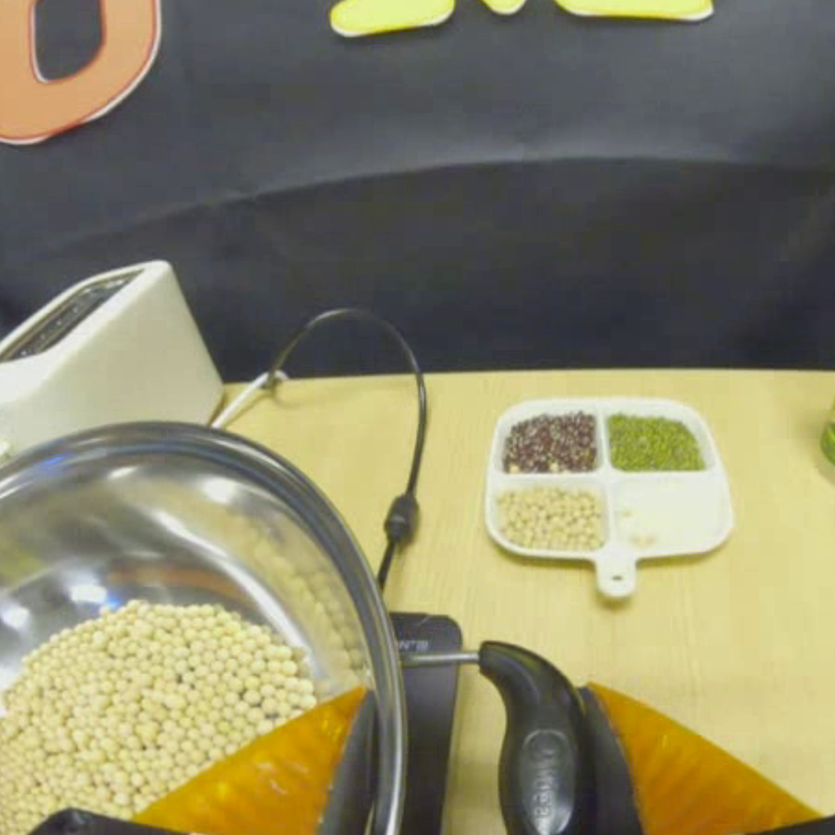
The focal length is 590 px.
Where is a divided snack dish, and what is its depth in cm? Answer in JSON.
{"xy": [663, 511], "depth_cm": 35.6}
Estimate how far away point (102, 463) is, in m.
0.217
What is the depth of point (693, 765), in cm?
9.7
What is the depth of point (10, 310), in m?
0.564
